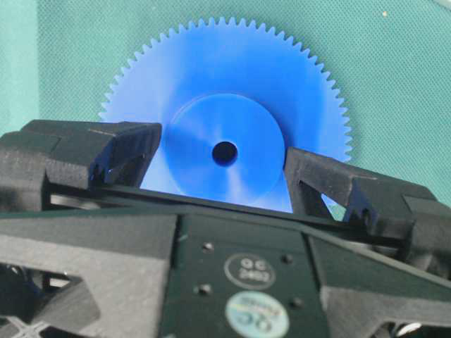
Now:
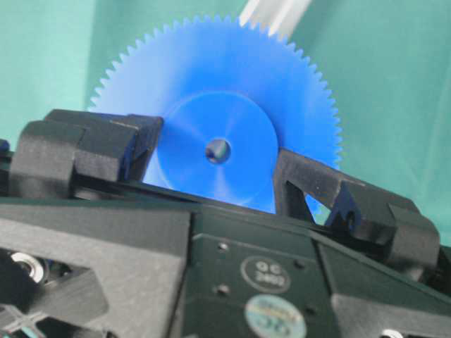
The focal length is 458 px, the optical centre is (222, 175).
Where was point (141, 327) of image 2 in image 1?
moved
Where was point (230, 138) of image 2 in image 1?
moved
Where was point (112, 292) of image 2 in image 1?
moved
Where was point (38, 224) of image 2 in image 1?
moved
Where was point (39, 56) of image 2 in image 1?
out of view
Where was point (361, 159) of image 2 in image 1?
out of view
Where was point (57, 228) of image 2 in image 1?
moved
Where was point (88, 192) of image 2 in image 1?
moved
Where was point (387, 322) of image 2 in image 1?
moved
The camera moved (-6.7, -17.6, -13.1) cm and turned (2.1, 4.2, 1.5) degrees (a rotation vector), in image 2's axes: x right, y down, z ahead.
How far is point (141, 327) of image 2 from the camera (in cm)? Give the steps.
In image 1: it moved, so can't triangulate
Estimated depth ≈ 8.8 cm
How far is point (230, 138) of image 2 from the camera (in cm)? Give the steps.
In image 1: it moved, so can't triangulate
Estimated depth ≈ 17.5 cm
